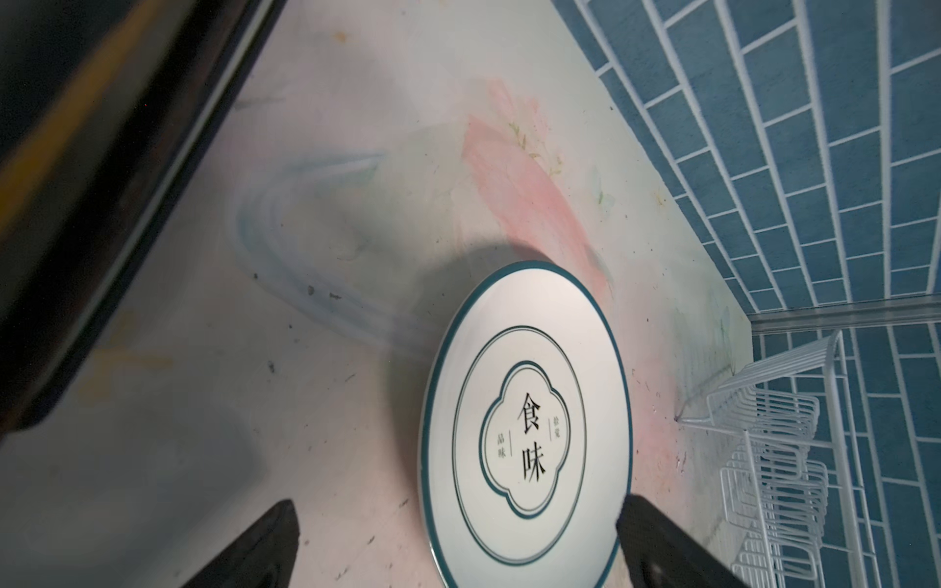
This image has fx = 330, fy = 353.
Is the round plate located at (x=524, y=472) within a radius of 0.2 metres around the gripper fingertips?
yes
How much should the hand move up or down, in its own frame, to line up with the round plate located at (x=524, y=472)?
down by 0.068 metres
